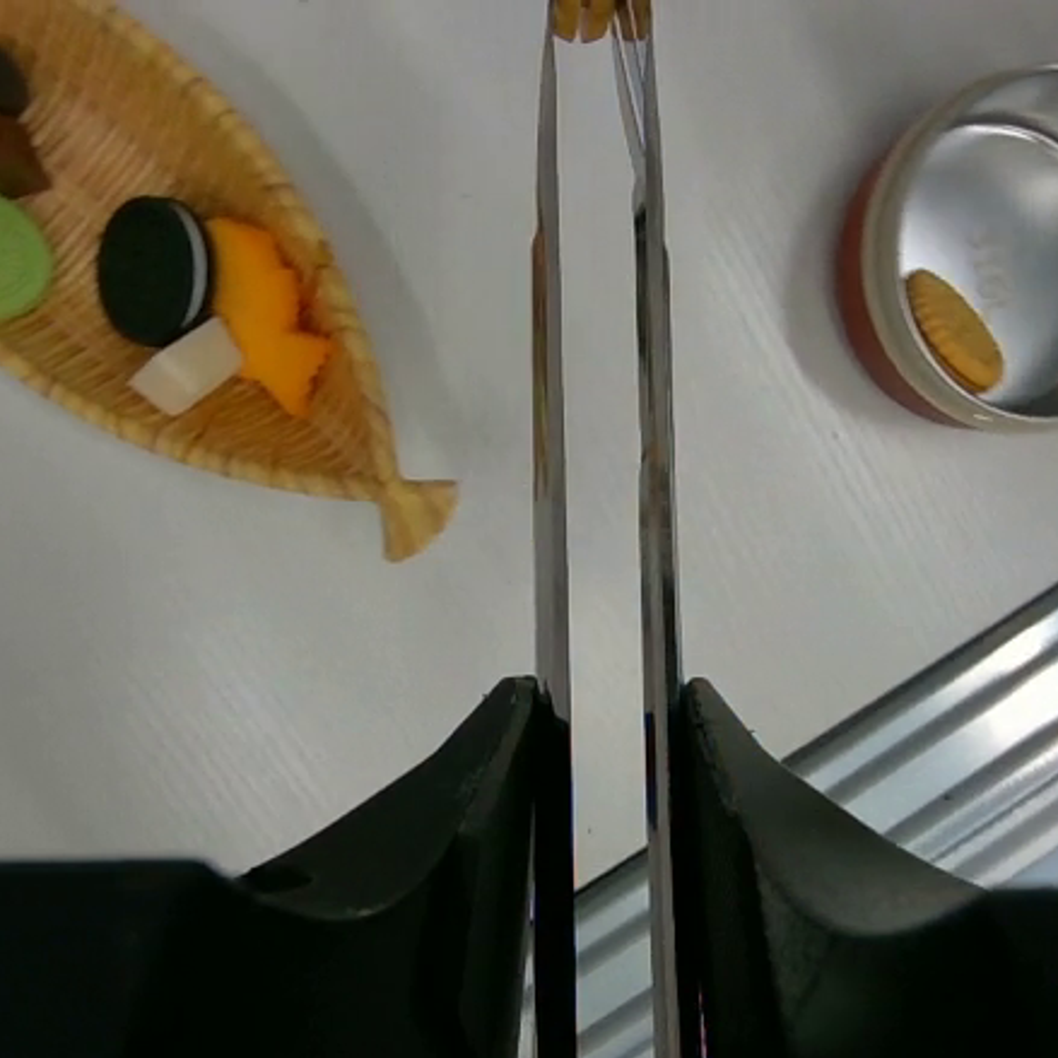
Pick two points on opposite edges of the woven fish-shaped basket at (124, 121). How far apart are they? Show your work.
Real size ≈ 10.5 cm
Edge pixels: (17, 378), (257, 137)
Apparent size = √((257 - 17)² + (378 - 137)²) = 340 px
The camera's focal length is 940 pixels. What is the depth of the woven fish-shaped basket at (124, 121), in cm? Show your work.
Depth = focal length · real size / apparent size = 940 · 10.5 / 340 = 29.0 cm
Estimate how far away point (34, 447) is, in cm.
32.1
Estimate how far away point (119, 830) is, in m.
0.346
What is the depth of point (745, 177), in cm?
33.4
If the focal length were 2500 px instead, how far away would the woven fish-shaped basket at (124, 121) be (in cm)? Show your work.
Depth = focal length · real size / apparent size = 2500 · 10.5 / 340 = 77.2 cm
